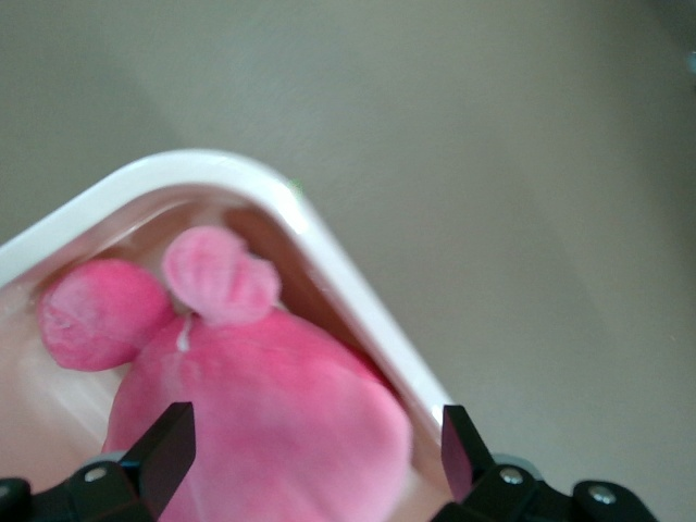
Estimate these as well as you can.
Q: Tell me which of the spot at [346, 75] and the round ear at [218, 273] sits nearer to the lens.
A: The round ear at [218, 273].
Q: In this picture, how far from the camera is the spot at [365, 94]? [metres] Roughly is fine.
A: About 0.33 metres.
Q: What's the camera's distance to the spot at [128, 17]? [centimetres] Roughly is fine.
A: About 29 centimetres.
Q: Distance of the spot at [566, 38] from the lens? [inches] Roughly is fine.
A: About 15 inches.
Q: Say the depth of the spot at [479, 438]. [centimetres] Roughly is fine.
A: About 12 centimetres.
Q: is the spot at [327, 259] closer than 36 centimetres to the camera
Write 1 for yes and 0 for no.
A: 1
